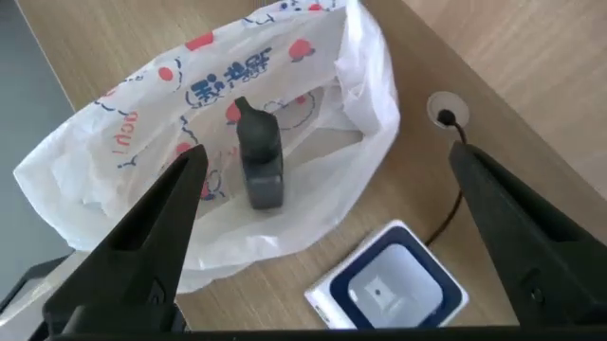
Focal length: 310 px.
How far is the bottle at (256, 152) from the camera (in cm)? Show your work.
Actual span ≈ 3.7 cm
Endpoints: (240, 155), (282, 148)
Span in pixels = √((282 - 240)² + (155 - 148)²) = 43 px
Depth = focal length × actual span / span in pixels = 310 × 3.7 / 43 = 26.7 cm
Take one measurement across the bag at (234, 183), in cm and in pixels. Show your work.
Actual span ≈ 19.3 cm
Endpoints: (172, 49), (268, 257)
Span in pixels = √((268 - 172)² + (257 - 49)²) = 229 px
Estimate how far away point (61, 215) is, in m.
0.244
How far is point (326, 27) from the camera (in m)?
0.299
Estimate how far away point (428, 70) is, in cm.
42.9
